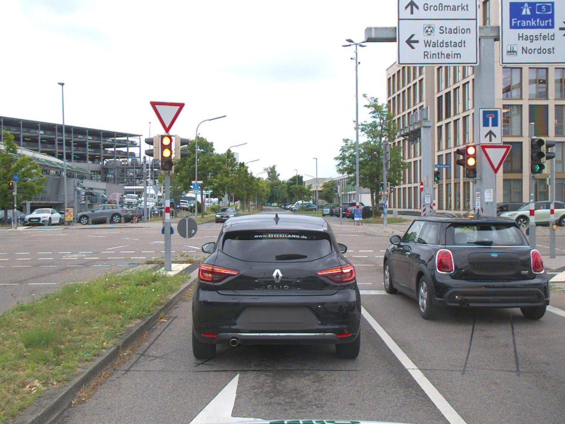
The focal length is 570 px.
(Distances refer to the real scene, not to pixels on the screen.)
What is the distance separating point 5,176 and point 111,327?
1601 inches

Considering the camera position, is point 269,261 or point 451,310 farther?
point 451,310

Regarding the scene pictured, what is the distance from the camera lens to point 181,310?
8.49 meters

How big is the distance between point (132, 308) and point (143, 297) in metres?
0.98

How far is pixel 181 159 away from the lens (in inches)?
2192

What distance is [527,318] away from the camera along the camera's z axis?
797 centimetres

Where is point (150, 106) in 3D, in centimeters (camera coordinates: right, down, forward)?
(-305, -232, 1314)

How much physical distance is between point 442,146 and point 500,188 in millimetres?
15041

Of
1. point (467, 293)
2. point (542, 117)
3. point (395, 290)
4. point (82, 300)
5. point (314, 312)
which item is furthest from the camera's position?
point (542, 117)

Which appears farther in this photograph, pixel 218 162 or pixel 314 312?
pixel 218 162

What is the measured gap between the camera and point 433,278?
25.4ft

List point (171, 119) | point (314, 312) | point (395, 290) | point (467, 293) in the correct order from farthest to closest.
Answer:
point (171, 119)
point (395, 290)
point (467, 293)
point (314, 312)

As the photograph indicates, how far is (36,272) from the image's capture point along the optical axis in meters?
14.1

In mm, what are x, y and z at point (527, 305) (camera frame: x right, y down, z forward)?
(3244, 1173, 7548)

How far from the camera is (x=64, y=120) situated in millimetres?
42809

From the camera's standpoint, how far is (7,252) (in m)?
20.2

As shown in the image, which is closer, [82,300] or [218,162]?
[82,300]

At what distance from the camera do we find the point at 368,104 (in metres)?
57.8

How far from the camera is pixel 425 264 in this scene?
7837 millimetres

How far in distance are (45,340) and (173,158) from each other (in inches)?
2439

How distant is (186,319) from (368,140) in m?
53.4

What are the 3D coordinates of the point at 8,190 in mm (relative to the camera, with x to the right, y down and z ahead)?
(-19584, -1430, 40787)

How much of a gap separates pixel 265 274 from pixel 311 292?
0.46 meters
